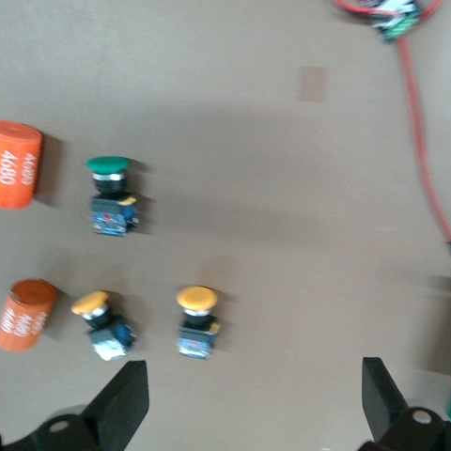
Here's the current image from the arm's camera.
Suppose each object is pasted where the other one was. Is the green-capped button at (x=102, y=164) now to the left or right of the orange cylinder at (x=10, y=145)? left
If I tell someone standing where the camera is to look right of the yellow-capped button at (x=194, y=298) to find the green-capped button at (x=102, y=164), is that correct advice? no
If the yellow-capped button at (x=194, y=298) and the orange cylinder at (x=10, y=145) were swept rightward together in the camera's view, which of the yellow-capped button at (x=194, y=298) or the orange cylinder at (x=10, y=145) would be at the back, liable to be bumped from behind? the orange cylinder
Rotating the picture 90 degrees counterclockwise, which would sit farther right, the orange cylinder at (x=10, y=145) or the yellow-capped button at (x=194, y=298)? the yellow-capped button
